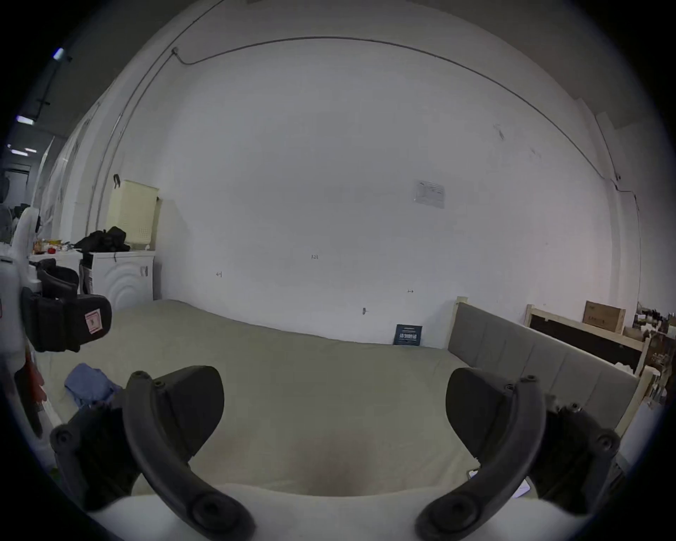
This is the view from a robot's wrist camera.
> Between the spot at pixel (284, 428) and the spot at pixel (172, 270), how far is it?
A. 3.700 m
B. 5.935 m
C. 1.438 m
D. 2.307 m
C
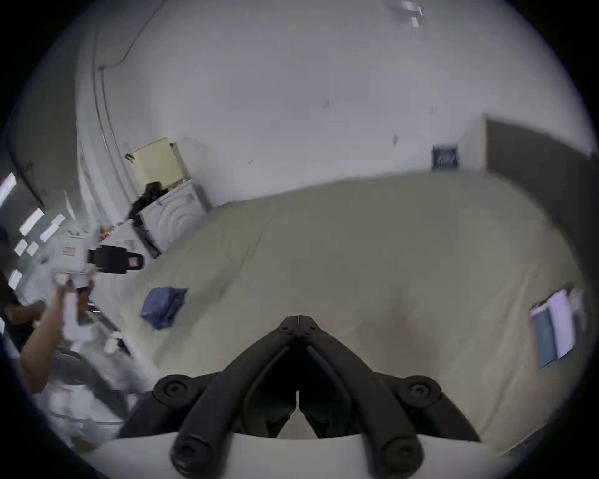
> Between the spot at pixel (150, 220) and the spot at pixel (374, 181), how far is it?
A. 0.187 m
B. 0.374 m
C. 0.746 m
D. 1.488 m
D
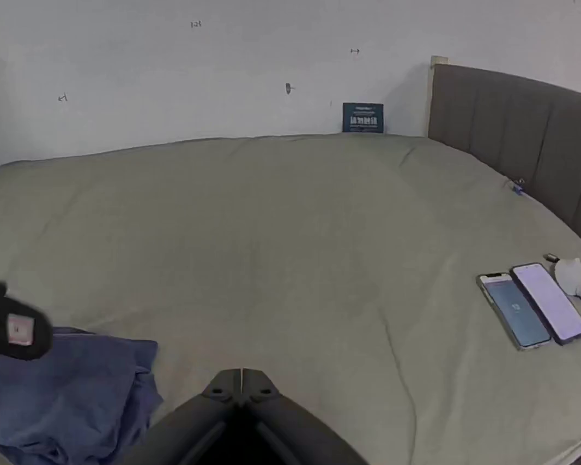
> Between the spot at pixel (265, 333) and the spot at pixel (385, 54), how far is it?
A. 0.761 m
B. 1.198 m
B
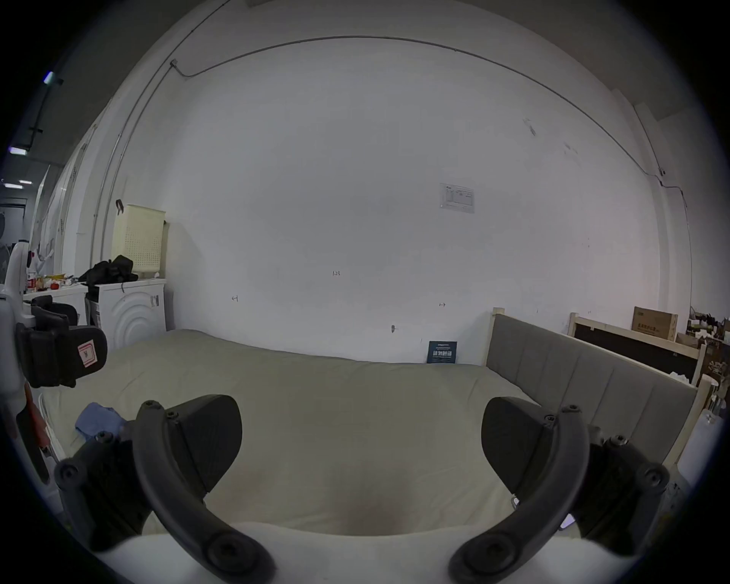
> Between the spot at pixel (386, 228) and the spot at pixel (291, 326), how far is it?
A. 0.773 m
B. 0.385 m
A
